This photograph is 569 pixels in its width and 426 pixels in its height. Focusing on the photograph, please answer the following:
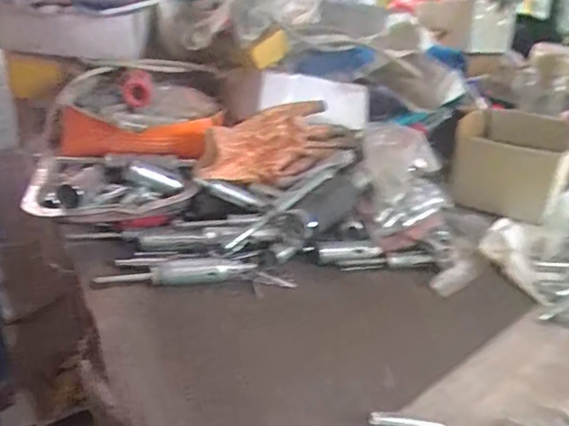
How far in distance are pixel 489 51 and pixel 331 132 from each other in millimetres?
589

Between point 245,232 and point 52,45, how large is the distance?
0.426m

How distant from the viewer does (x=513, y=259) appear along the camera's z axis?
0.553 meters

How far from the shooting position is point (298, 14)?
858 mm

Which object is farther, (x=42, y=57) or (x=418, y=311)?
(x=42, y=57)

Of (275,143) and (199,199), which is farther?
(275,143)

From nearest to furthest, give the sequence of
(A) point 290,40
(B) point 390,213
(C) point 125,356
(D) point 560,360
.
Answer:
1. (C) point 125,356
2. (D) point 560,360
3. (B) point 390,213
4. (A) point 290,40

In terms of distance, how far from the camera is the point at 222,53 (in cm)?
69.1

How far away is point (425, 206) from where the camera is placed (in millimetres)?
575

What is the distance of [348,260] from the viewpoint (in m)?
0.557

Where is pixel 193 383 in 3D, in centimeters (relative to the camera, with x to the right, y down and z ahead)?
(-7.2, 13.5, 39.7)

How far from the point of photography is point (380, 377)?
41.5 cm

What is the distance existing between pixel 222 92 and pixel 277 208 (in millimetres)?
229

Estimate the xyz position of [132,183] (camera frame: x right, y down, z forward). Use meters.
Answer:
(-0.167, -0.032, 0.549)

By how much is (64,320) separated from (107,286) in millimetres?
902

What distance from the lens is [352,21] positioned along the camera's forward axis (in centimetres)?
84.5

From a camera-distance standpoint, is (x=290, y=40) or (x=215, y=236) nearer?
(x=215, y=236)

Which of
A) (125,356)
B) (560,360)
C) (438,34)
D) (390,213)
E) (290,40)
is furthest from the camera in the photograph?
(438,34)

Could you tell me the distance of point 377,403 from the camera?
1.286 ft

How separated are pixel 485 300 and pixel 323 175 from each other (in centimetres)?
22.6

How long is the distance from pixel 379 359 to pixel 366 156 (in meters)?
0.268

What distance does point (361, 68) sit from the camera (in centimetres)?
69.8

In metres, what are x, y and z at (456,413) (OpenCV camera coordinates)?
(0.135, 0.158, 0.396)
